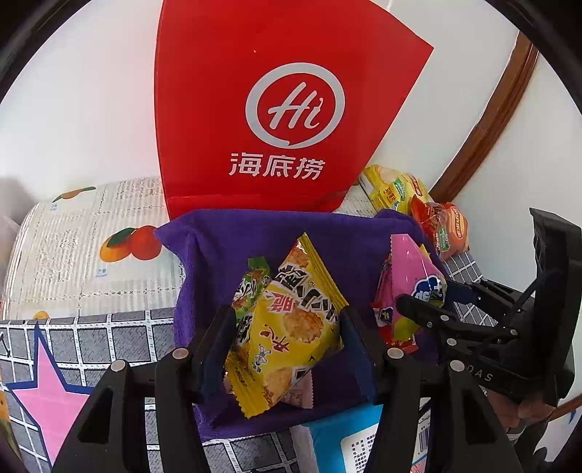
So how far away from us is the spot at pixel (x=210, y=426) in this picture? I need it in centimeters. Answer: approx. 11.3 cm
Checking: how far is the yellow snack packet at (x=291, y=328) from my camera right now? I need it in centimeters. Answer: approx. 9.5 cm
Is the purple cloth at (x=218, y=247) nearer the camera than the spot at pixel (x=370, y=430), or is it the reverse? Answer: the spot at pixel (x=370, y=430)
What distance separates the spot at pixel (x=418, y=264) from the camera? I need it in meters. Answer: approx. 0.160 m
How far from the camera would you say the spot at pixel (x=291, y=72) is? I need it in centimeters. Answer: approx. 12.4 cm
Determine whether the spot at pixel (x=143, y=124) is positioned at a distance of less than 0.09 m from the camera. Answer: no
